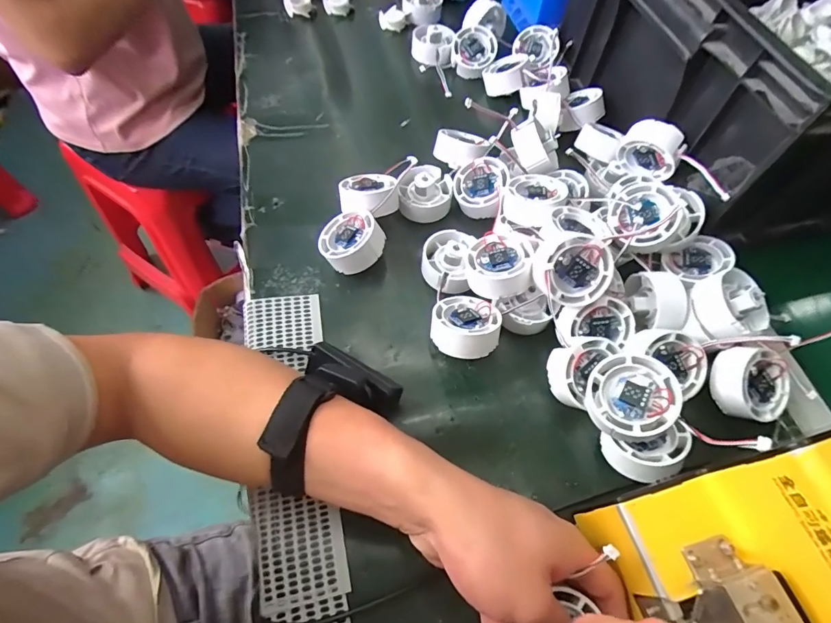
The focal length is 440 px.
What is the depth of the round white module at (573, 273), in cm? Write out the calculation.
Edge pixels: (532, 269), (615, 269)
True size ≈ 6.3 cm
Size in pixels = 615 - 532 = 83 px
Depth = focal length * true size / size in pixels = 440 * 6.3 / 83 = 33.4 cm
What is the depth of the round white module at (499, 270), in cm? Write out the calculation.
Edge pixels: (464, 264), (531, 264)
True size ≈ 5.6 cm
Size in pixels = 531 - 464 = 67 px
Depth = focal length * true size / size in pixels = 440 * 5.6 / 67 = 36.8 cm
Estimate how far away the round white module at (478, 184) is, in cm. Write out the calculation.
Edge pixels: (481, 157), (481, 219)
True size ≈ 6.0 cm
Size in pixels = 219 - 157 = 62 px
Depth = focal length * true size / size in pixels = 440 * 6.0 / 62 = 42.6 cm
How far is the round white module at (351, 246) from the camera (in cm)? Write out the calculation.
Edge pixels: (325, 260), (377, 221)
True size ≈ 5.6 cm
Size in pixels = sqrt((377 - 325)^2 + (260 - 221)^2) = 65 px
Depth = focal length * true size / size in pixels = 440 * 5.6 / 65 = 37.9 cm
